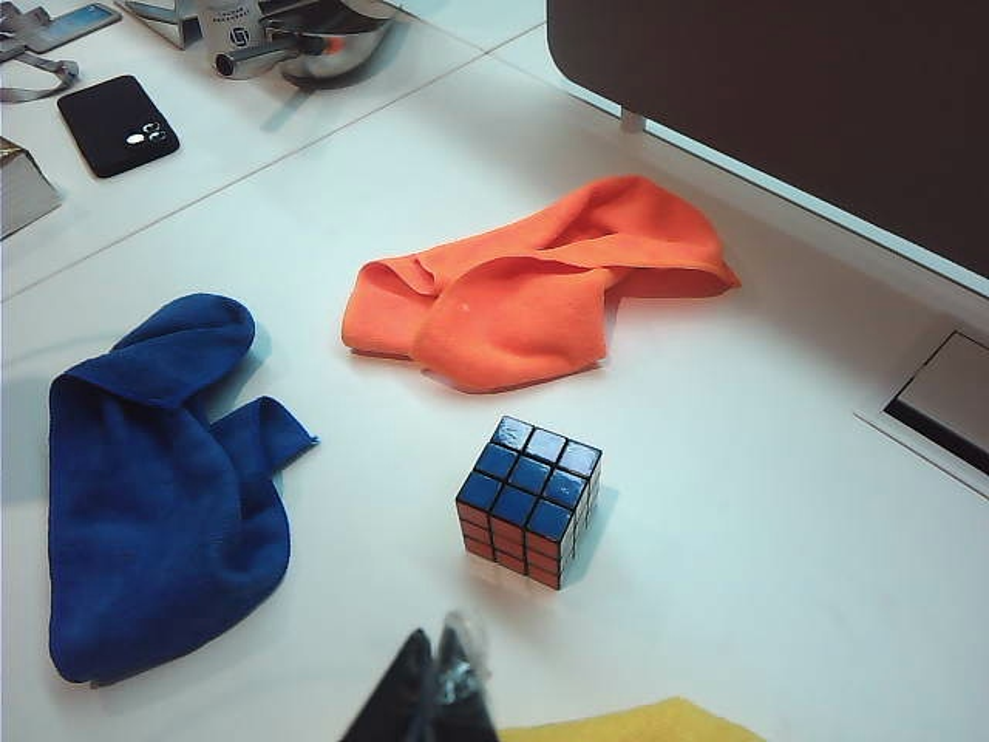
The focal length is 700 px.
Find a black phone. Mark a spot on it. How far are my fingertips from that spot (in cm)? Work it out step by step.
Where the fingertips would meet: pixel (437, 642), depth ≈ 9.6 cm
Black phone: pixel (118, 125), depth ≈ 67.2 cm
Forward = object depth - fingertip depth = 67.2 - 9.6 = 57.6 cm
Right of the fingertips ≈ -35.8 cm
Down from the fingertips ≈ -26.8 cm
Total distance = √(forward² + right² + down²) = √(57.6² + (-35.8)² + (-26.8)²) = 72.9 cm
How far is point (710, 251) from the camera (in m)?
0.483
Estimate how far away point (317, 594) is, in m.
0.383
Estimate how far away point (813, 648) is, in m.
0.352
